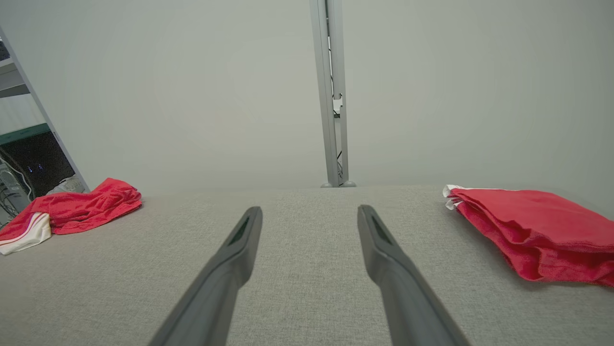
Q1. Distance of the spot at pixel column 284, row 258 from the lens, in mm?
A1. 273

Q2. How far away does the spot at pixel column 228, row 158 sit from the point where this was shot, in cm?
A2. 76.2

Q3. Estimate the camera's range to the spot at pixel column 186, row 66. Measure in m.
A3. 0.656

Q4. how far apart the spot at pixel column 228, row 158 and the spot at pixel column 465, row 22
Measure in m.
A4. 0.721

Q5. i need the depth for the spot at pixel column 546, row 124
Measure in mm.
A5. 576

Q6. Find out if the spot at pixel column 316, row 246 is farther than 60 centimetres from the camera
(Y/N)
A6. N

